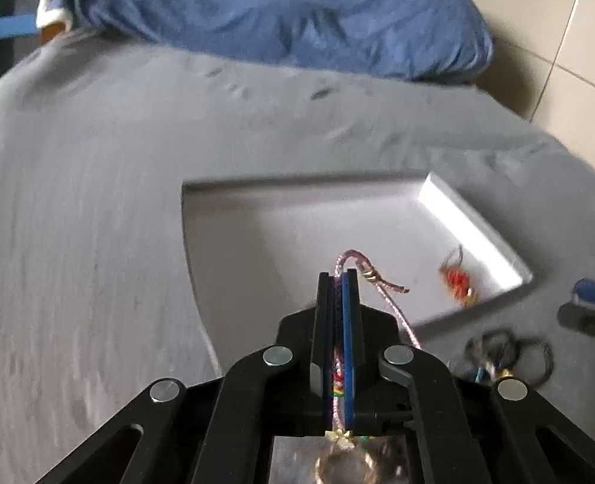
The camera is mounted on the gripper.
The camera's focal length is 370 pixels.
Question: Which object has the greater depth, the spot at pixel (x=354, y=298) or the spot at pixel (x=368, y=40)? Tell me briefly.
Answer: The spot at pixel (x=368, y=40), I'd say.

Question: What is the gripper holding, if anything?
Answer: A braided pinkish cord

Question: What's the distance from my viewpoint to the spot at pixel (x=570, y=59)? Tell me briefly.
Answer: 1070 mm or so.

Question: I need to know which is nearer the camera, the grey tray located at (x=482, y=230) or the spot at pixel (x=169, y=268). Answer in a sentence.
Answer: That's the spot at pixel (x=169, y=268).

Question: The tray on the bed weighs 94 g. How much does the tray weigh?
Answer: 94 g

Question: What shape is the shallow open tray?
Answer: Rectangular

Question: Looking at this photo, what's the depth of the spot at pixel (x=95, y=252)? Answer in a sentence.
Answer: The camera is 286 mm from the spot at pixel (x=95, y=252).

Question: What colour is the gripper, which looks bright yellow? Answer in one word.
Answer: Black

